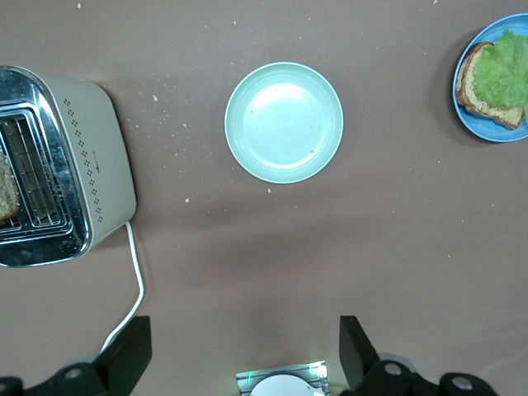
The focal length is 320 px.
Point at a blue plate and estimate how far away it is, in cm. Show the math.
Location: (285, 111)
Edges: (283, 63), (283, 182)
Apparent span = 182 - 63 = 119 px
Actual span ≈ 19.7 cm
Depth = focal length × actual span / apparent span = 320 × 19.7 / 119 = 53.0 cm
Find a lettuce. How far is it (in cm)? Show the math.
Location: (501, 68)
Edges: (500, 38), (500, 106)
Apparent span = 106 - 38 = 68 px
Actual span ≈ 10.4 cm
Depth = focal length × actual span / apparent span = 320 × 10.4 / 68 = 48.9 cm
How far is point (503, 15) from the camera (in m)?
0.520
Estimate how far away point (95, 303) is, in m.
0.634
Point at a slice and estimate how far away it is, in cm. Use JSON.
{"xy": [508, 117], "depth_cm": 52.9}
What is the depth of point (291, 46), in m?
0.524
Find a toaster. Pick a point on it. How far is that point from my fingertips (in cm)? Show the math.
Where the fingertips would meet: at (246, 322), depth ≈ 16.4 cm
Toaster: at (63, 150), depth ≈ 38.5 cm
Ahead = object depth - fingertip depth = 38.5 - 16.4 = 22.1 cm
Right of the fingertips ≈ -23.7 cm
Down from the fingertips ≈ -12.4 cm
Total distance = √(ahead² + right² + down²) = √(22.1² + (-23.7)² + (-12.4)²) = 34.7 cm
